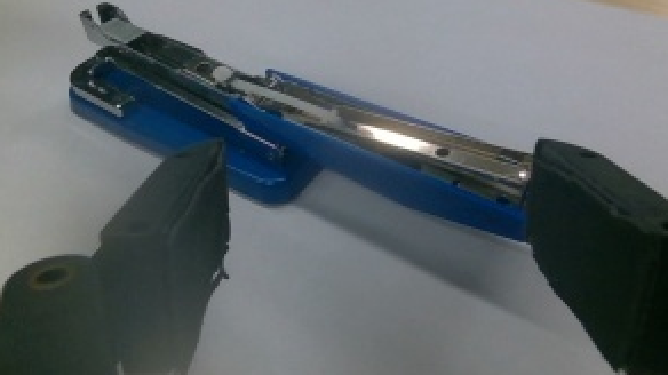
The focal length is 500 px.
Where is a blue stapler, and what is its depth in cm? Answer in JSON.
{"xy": [168, 97], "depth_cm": 20.8}
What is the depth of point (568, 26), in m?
0.273
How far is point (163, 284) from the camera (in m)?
0.068
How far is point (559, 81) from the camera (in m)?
0.236
